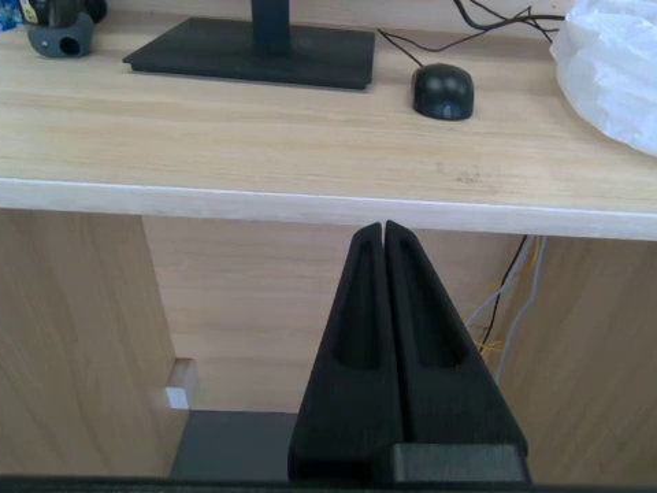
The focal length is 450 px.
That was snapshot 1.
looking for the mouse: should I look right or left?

right

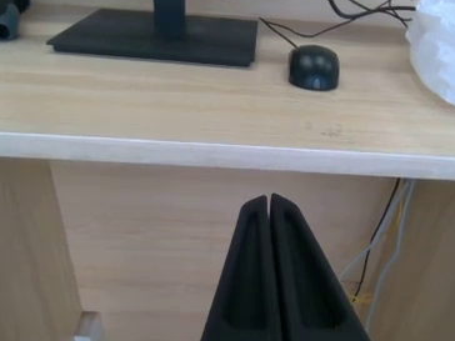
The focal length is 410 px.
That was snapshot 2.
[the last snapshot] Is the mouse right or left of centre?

right

